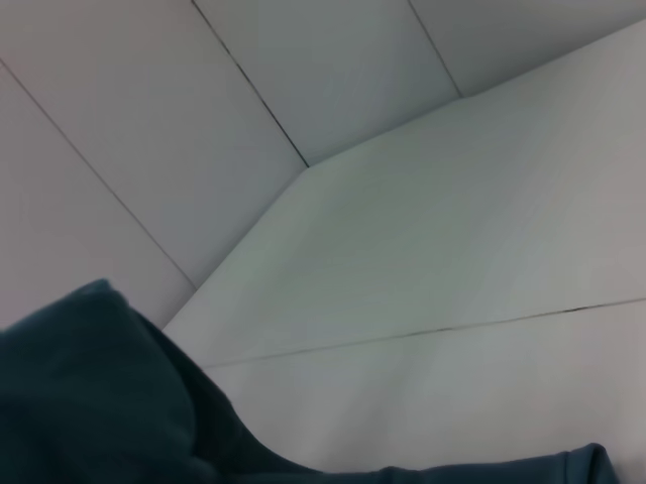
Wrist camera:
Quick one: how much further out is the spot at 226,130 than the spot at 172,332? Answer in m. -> 0.225 metres behind.
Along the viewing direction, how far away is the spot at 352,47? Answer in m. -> Roughly 1.065 metres.
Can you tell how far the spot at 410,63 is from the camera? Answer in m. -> Somewhere near 1.034 metres.
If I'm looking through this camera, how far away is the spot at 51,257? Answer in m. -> 0.914 metres from the camera.
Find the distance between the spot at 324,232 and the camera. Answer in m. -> It's 0.899 metres away.
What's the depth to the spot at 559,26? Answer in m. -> Maybe 0.891 metres.
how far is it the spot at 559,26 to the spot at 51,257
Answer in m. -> About 0.815 metres, straight-line.
